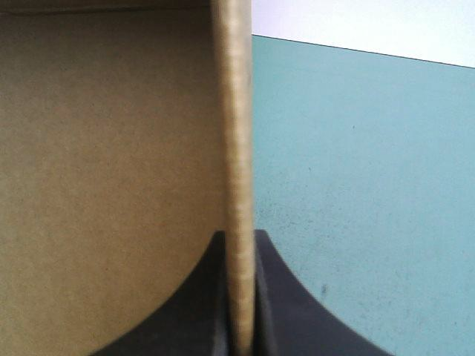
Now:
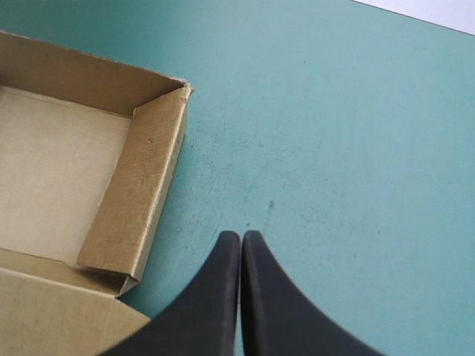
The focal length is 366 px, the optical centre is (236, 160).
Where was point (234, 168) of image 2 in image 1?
[281, 248]
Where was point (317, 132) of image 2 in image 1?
[372, 204]
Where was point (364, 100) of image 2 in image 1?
[425, 165]
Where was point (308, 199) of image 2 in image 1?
[366, 282]
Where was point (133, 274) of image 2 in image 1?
out of view
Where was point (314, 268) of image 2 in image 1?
out of view
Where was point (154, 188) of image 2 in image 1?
hidden
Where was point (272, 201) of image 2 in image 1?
[324, 285]
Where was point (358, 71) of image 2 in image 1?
[417, 133]
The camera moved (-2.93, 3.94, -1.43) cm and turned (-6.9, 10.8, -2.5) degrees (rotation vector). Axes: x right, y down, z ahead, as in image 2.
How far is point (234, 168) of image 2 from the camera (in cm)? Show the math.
In image 1: (281, 248)
Lens distortion: small
Corrected for the turn = (281, 248) rotated by (6.9, -10.8, 2.5) degrees = (209, 202)
Parallax in y = 202 − 168 = 34 px
Pixels from centre = 202 − 160 = 42 px
Depth = (focal length × move down − pixels from centre × move ahead) / parallax = (366 × 3.94 − 42 × (-1.43)) / 34 = (1442.04 − (-60.06)) / 34 = 1502.1 / 34 = 44.2 cm
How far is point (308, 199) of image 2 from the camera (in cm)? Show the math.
In image 1: (366, 282)
Lens distortion: small
Corrected for the turn = (366, 282) rotated by (6.9, -10.8, 2.5) degrees = (285, 234)
Parallax in y = 234 − 199 = 35 px
Pixels from centre = 234 − 160 = 74 px
Depth = (focal length × move down − pixels from centre × move ahead) / parallax = (366 × 3.94 − 74 × (-1.43)) / 35 = (1442.04 − (-105.82)) / 35 = 1547.86 / 35 = 44.2 cm
